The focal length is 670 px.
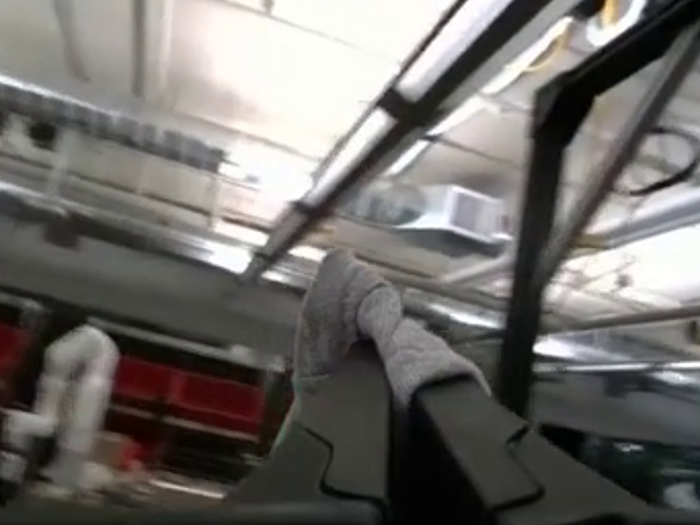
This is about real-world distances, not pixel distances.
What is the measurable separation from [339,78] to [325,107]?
255 mm

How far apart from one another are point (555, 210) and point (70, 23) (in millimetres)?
2963

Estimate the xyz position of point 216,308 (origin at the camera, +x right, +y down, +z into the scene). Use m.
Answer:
(-0.937, 0.323, 4.648)

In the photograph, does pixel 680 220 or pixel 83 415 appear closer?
pixel 83 415

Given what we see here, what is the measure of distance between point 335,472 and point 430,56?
1.623 m

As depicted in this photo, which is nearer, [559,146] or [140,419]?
[559,146]

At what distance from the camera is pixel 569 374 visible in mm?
4697

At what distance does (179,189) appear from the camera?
13.165 ft

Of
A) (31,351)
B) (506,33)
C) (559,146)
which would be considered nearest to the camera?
(559,146)

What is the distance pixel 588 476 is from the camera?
64mm

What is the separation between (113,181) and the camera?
4.110 m

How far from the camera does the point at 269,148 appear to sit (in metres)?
3.625

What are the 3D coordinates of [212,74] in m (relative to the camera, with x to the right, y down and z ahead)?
(-0.661, -0.900, 3.173)

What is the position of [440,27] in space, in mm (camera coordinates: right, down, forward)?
(204, -534, 1511)

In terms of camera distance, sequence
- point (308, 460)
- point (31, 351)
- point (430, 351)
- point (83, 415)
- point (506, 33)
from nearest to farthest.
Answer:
1. point (308, 460)
2. point (430, 351)
3. point (506, 33)
4. point (83, 415)
5. point (31, 351)

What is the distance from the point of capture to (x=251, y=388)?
14.756 ft

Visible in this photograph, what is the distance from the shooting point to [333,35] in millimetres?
2674

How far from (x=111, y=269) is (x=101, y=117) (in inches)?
55.50

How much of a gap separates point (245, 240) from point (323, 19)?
1944 mm

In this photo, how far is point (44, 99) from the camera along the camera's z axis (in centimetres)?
338.8

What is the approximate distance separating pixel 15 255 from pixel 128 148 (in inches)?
52.22

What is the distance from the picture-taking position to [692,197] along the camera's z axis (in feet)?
11.060
